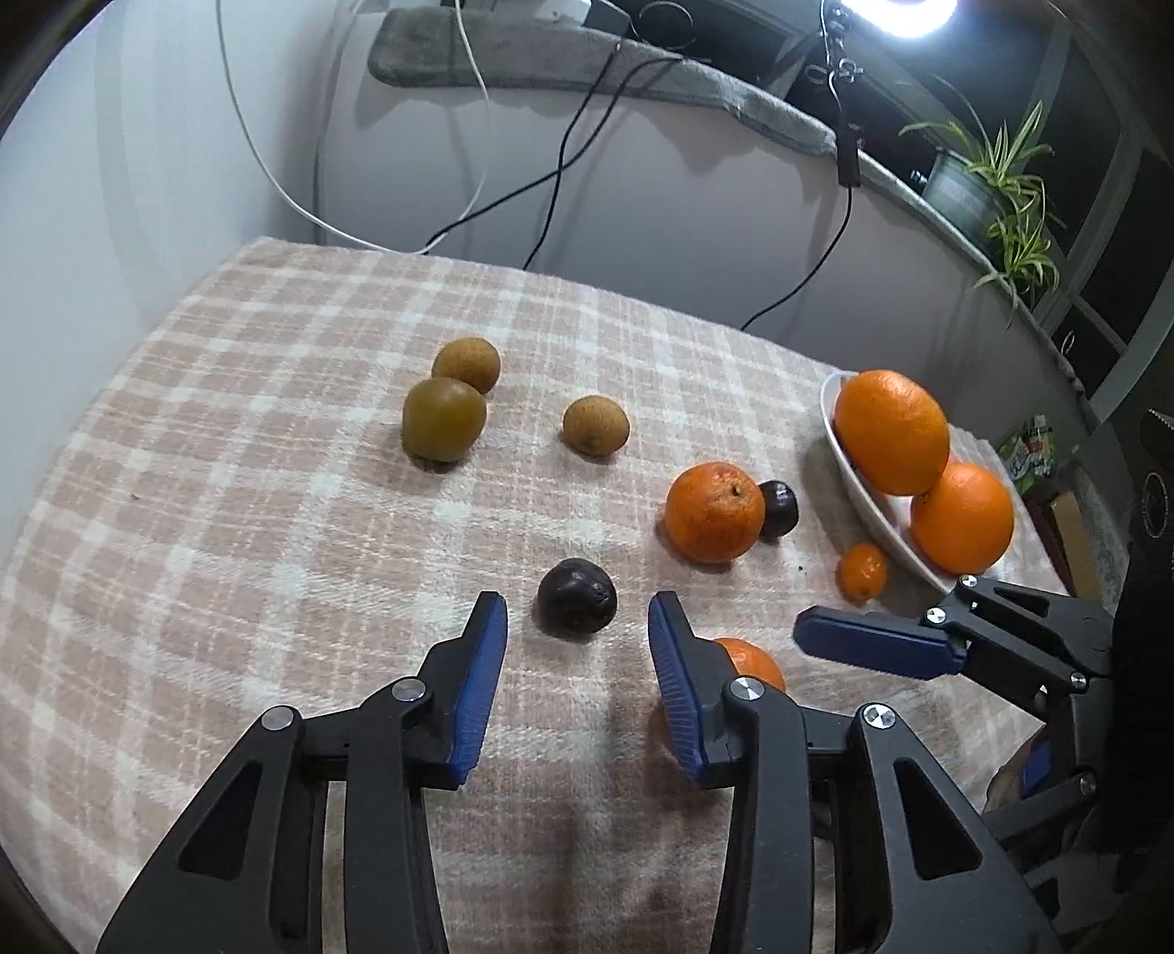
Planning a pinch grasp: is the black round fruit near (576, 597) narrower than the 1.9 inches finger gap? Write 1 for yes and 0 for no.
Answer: 1
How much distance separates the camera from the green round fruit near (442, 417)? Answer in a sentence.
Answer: The camera is 6.1 inches from the green round fruit near (442, 417).
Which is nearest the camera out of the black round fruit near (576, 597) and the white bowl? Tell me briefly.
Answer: The black round fruit, by the look of it.
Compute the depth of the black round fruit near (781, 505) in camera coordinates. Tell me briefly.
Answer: Around 7.1 inches.
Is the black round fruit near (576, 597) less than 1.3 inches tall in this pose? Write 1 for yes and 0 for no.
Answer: 1
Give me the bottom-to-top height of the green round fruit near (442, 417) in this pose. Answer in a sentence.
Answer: It's 0.9 inches tall.
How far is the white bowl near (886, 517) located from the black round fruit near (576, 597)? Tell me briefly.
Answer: Looks like 8.0 inches.
